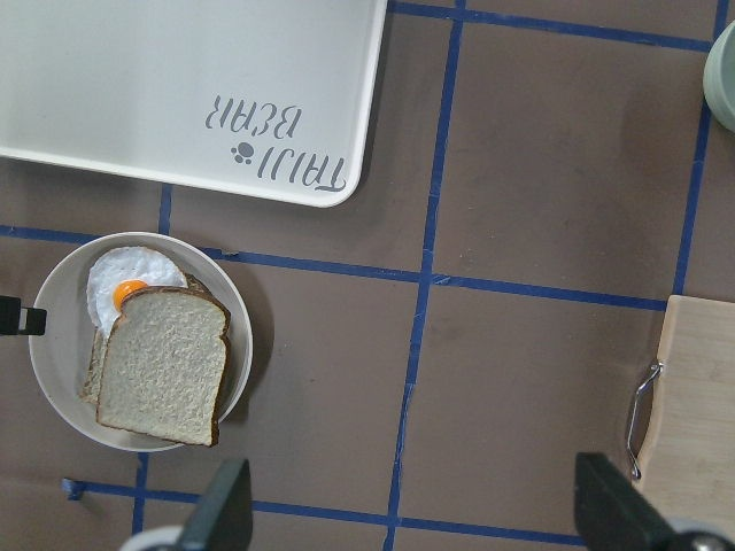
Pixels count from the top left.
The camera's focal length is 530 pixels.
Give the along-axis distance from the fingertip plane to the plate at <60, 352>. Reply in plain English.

The fingertips would draw even with the plate at <60, 352> after a forward move of 32.2 centimeters.

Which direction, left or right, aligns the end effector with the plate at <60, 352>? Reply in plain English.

The side of the gripper that the plate at <60, 352> is on is the left.

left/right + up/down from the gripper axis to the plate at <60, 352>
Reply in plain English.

To center the plate at <60, 352> on the tool axis, the gripper moves 29.6 centimeters left and 4.9 centimeters down.

